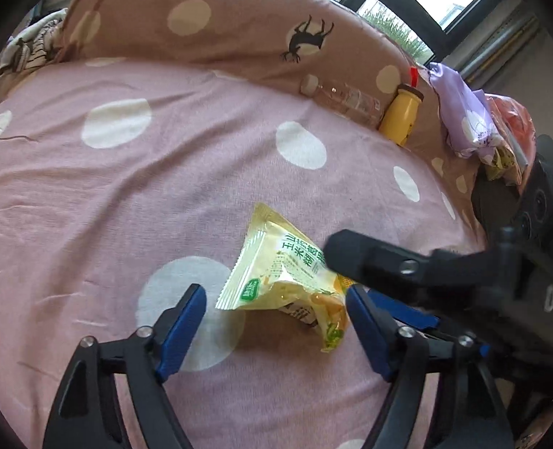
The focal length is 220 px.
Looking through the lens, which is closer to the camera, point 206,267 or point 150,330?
point 150,330

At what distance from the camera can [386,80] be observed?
1.157ft

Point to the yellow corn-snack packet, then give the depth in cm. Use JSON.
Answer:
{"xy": [282, 278], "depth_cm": 11.6}

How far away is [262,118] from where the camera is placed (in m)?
0.232

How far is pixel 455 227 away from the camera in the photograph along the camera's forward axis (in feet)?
1.210

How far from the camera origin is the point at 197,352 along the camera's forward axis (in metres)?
0.110

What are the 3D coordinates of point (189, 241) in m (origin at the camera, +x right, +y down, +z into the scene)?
(-0.058, 0.011, 0.140)

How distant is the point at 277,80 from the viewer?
0.330m

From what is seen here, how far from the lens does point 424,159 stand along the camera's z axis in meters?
0.467

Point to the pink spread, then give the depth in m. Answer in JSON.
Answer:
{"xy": [170, 173], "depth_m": 0.154}

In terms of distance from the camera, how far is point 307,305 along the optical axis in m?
0.120

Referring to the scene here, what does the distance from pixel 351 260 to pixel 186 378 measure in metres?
0.113

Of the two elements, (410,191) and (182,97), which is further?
(410,191)

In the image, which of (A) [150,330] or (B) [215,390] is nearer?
(A) [150,330]

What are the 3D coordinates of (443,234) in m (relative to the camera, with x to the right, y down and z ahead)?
(0.295, 0.017, 0.311)

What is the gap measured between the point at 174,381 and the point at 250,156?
187 millimetres

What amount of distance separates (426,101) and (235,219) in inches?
20.86

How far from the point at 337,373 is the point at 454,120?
59.3 centimetres

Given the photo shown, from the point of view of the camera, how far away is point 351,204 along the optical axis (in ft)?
0.747
